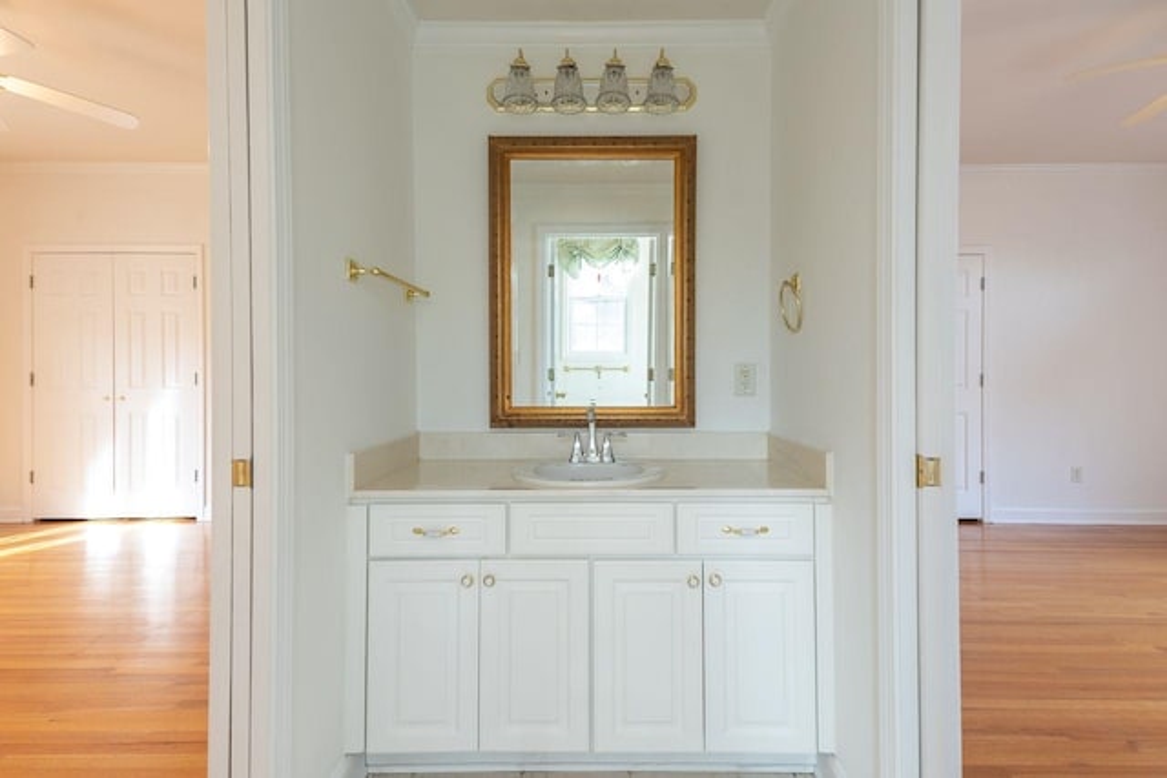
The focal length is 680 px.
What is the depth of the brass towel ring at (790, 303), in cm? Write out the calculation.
Edges: (790, 275), (795, 333)
Physical span ≈ 18.7 cm
Apparent span = √((795 − 790)² + (333 − 275)²) = 58 px
Depth = focal length × physical span / apparent span = 680 × 18.7 / 58 = 219.2 cm
